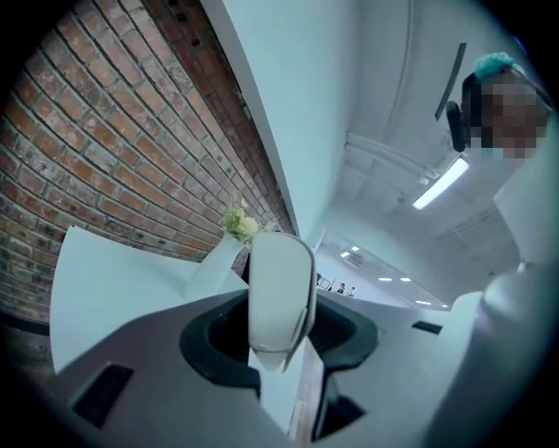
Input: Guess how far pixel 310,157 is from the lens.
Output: 38.8in
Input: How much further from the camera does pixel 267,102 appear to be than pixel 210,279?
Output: 3.1in
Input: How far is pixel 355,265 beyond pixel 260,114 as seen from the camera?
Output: 204.4in
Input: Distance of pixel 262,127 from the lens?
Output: 21.2in
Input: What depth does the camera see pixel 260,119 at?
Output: 19.5in
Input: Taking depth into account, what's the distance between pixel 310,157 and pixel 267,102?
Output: 25.1in
